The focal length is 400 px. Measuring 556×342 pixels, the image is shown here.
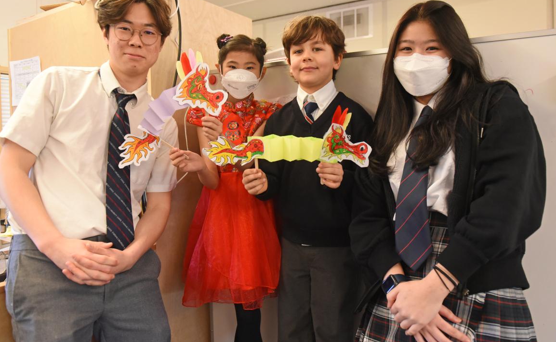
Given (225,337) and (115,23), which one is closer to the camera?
(115,23)

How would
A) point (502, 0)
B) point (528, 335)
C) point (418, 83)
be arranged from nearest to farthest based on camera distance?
point (528, 335), point (418, 83), point (502, 0)

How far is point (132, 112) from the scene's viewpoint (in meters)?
1.45

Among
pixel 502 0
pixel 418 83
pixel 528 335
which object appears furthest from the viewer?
pixel 502 0

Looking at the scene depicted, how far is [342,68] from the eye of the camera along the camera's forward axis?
1.72m

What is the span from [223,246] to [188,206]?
1.33 ft

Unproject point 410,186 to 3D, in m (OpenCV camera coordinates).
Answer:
(0.40, 0.05, 1.19)

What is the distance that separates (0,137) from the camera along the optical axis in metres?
1.22

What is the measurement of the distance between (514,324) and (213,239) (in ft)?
3.60

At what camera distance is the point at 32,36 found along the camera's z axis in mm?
2263

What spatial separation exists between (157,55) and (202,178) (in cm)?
50

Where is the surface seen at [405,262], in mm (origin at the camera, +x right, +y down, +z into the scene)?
(379, 271, 1187)

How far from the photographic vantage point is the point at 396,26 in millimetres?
1363

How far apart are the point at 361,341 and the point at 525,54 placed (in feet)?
3.77

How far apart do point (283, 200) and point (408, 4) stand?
4.34 metres

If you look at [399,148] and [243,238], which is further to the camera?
[243,238]

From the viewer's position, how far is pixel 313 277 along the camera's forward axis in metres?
1.52

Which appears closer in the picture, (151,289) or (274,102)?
(151,289)

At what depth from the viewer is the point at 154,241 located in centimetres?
144

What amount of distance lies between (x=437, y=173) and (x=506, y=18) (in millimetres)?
4257

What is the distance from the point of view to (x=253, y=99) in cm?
182

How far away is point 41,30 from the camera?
2197mm

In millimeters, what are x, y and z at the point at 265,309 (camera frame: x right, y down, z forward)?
(-61, 664, 1928)
